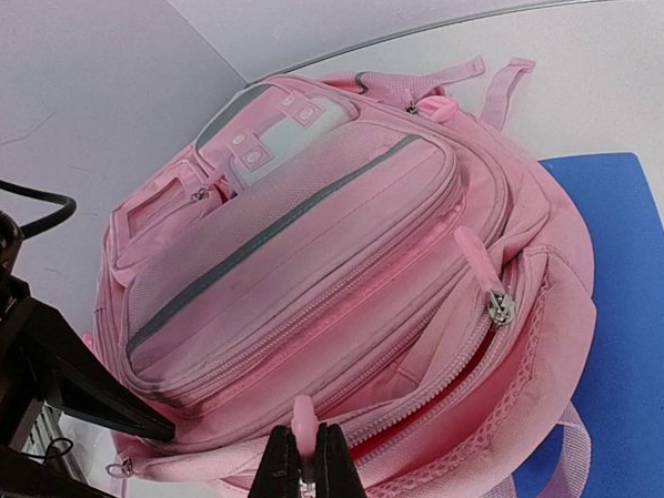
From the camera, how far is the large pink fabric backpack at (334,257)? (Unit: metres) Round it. About 0.18 metres
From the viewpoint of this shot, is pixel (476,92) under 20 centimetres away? No
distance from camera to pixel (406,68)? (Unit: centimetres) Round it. About 42 centimetres
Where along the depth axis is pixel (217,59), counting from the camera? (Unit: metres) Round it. About 0.70 metres
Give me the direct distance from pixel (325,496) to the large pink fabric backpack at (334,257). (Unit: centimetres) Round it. About 12 centimetres
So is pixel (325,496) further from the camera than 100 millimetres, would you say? No
